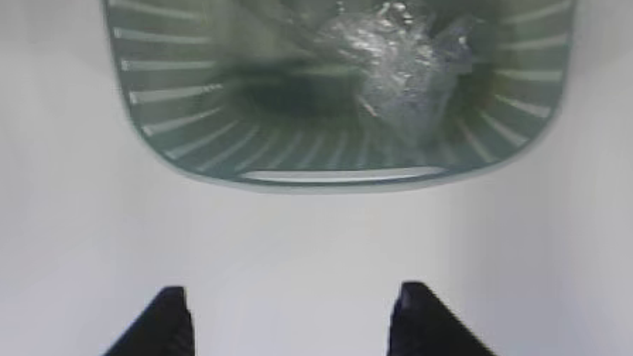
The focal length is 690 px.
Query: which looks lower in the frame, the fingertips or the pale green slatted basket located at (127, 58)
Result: The fingertips.
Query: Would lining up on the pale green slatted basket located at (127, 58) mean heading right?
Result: Nope.
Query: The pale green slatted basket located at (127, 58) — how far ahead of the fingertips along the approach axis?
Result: About 5.5 in.
